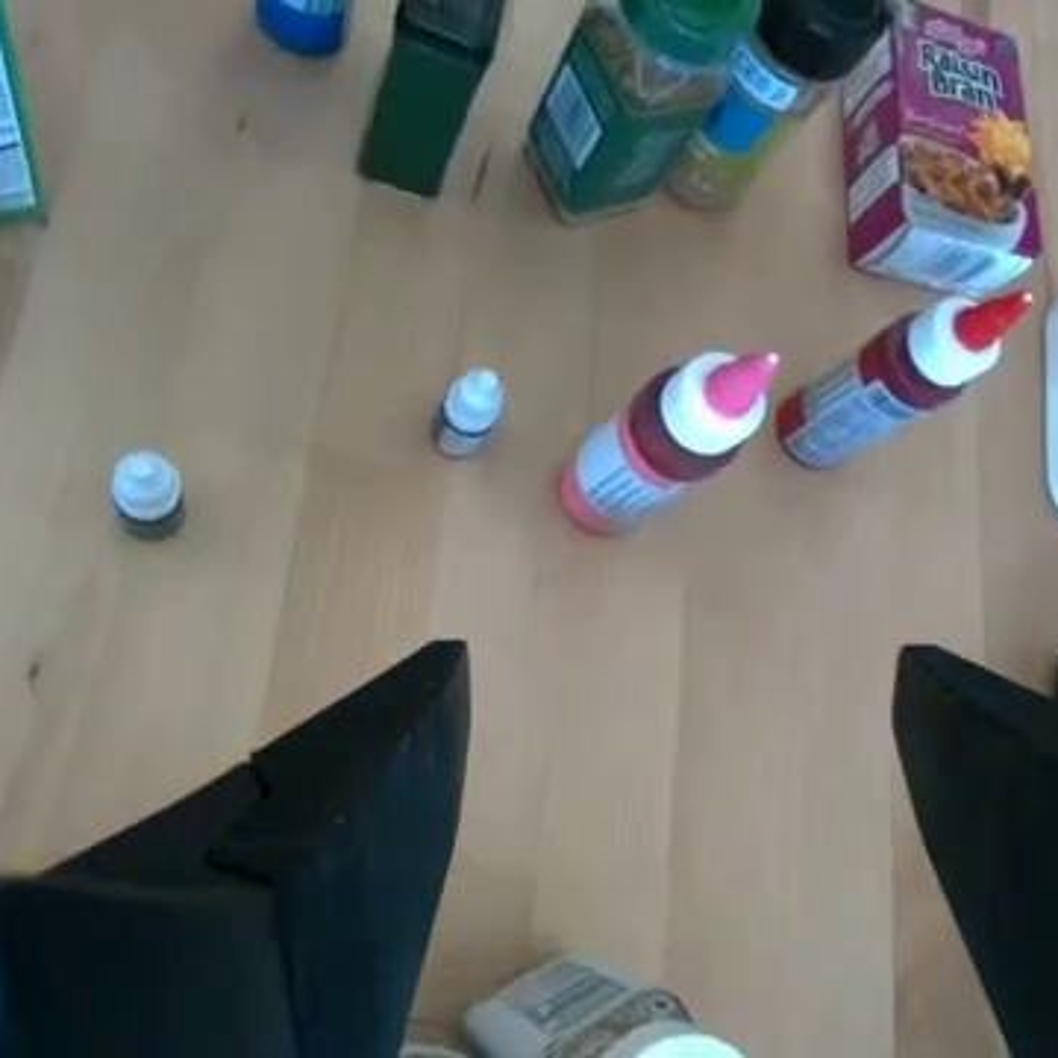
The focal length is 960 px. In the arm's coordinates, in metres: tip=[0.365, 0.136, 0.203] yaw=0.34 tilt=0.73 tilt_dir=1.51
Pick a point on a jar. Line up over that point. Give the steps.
Jar: pixel (645, 69)
Going straight down, the gripper lands at: (409, 773)
Gap right in the picture ≈ 0.046 m
Gap up in the picture ≈ 0.215 m
Picture right, in the arm's axes = (cos(yaw), sin(yaw)) = (cos(0.34), sin(0.34)) = (0.943, 0.333)
Picture up, in the arm's axes = (-sin(yaw), cos(yaw)) = (-0.333, 0.943)
Move = gap right × picture right + gap up × picture up = 0.046 × (0.943, 0.333) + 0.215 × (-0.333, 0.943) = (-0.028, 0.218) m
Goal = tip + move = (0.365, 0.136) + (-0.028, 0.218) = (0.337, 0.354) m
Length of the move = √((-0.028)² + 0.218²) = 0.220 m
Lined up before moving (within 0.02 m)? 0.220 ≥ 0.02, so no
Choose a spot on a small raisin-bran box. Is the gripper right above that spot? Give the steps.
Small raisin-bran box: pixel (938, 148)
Going straight down, the gripper lands at: (409, 773)
Gap right in the picture ≈ 0.203 m
Gap up in the picture ≈ 0.265 m
Picture right, in the arm's axes = (cos(yaw), sin(yaw)) = (cos(0.34), sin(0.34)) = (0.943, 0.333)
Picture up, in the arm's axes = (-sin(yaw), cos(yaw)) = (-0.333, 0.943)
Move = gap right × picture right + gap up × picture up = 0.203 × (0.943, 0.333) + 0.265 × (-0.333, 0.943) = (0.103, 0.317) m
Goal = tip + move = (0.365, 0.136) + (0.103, 0.317) = (0.468, 0.453) m
Length of the move = √(0.103² + 0.317²) = 0.333 m
Lined up (within 0.02 m)? 0.333 ≥ 0.02, so no
